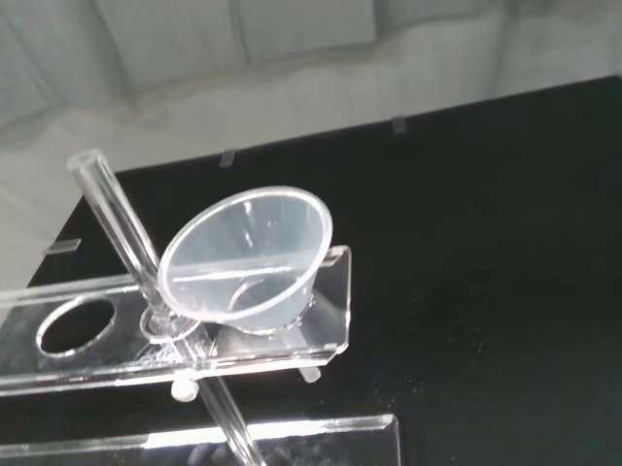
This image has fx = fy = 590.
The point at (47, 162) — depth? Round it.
43 inches

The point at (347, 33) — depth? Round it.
41 inches

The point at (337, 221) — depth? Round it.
27 inches

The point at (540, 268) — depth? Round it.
22 inches

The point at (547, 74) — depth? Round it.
44 inches

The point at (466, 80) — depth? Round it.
44 inches

